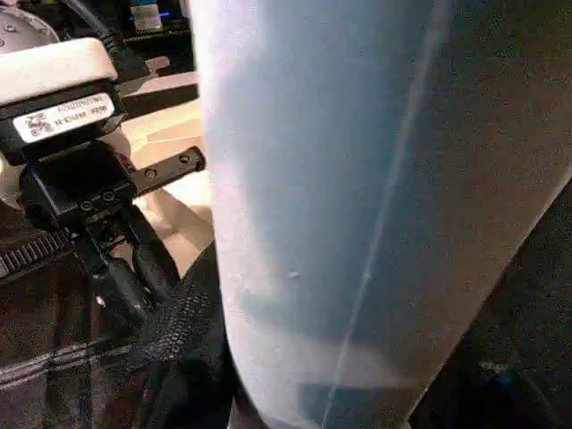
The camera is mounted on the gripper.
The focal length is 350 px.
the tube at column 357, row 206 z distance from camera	1.8 in
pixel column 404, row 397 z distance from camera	2.7 in
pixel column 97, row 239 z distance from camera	7.3 in
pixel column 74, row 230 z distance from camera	7.2 in
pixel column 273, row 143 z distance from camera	1.7 in
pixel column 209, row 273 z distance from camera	3.3 in
